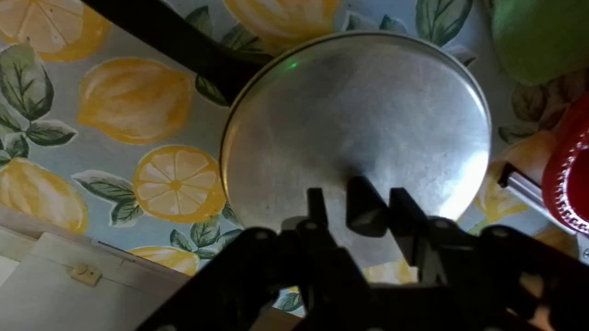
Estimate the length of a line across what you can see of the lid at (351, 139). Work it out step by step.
Actual size ≈ 14.4 cm
Endpoints: (236, 100), (479, 184)
Apparent size = √((479 - 236)² + (184 - 100)²) = 257 px
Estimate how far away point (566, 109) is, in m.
0.252
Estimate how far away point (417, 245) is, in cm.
13.0
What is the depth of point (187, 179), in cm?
27.6
